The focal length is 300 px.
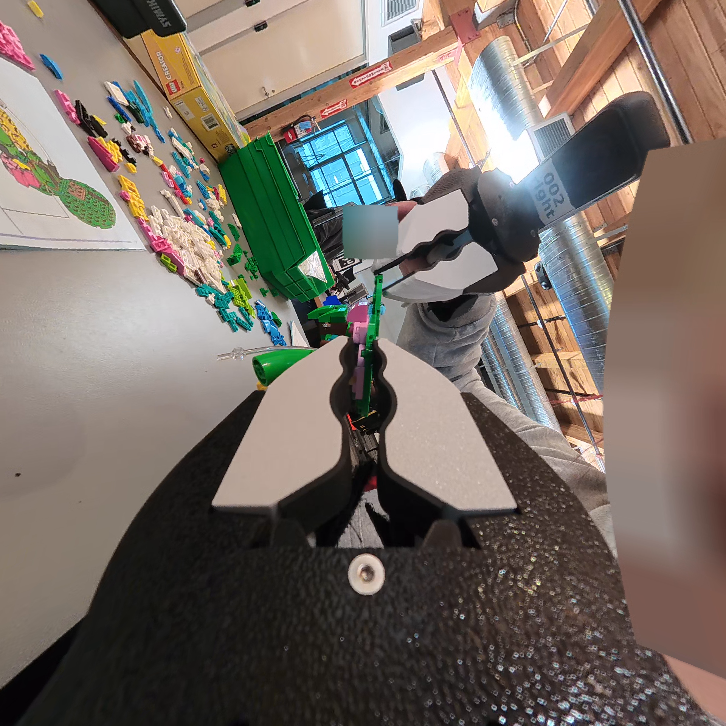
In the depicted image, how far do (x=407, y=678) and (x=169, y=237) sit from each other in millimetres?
380

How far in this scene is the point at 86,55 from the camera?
307 mm

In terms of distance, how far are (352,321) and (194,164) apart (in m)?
0.524

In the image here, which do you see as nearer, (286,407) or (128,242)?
(286,407)

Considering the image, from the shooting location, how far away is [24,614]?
10.7cm

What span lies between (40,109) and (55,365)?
0.202m

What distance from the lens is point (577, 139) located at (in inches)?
7.49

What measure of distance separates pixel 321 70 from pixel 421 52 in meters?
1.881

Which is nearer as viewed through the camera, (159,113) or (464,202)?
(464,202)

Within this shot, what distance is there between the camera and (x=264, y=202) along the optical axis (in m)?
0.623

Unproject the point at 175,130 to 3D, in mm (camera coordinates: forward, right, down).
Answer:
(477, -293, -364)

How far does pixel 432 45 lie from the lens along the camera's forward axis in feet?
10.251

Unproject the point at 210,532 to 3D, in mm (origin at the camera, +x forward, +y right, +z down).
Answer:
(59, -29, 33)

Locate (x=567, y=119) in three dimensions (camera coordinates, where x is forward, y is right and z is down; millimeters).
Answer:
(2308, 1549, -1847)

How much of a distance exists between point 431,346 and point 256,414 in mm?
294

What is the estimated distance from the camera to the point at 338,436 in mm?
79

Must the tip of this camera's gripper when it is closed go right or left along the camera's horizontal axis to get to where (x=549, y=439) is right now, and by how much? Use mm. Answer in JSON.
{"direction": "right", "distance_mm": 250}

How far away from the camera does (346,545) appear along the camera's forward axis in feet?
0.881

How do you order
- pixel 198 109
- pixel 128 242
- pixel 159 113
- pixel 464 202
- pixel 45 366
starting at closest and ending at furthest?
1. pixel 45 366
2. pixel 464 202
3. pixel 128 242
4. pixel 159 113
5. pixel 198 109

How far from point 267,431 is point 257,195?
68.3cm

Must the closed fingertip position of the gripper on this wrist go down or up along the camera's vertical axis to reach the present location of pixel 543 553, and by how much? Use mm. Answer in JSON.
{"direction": "down", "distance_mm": 45}

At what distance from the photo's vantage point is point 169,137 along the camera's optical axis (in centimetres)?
44.4

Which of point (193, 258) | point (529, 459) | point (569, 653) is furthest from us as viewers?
point (193, 258)

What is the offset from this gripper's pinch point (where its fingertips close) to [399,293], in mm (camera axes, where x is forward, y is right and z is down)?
(49, 23, -35)

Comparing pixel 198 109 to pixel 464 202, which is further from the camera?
pixel 198 109

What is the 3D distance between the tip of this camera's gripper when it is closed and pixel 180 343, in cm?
19.8

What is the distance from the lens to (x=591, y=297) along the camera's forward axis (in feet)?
8.059
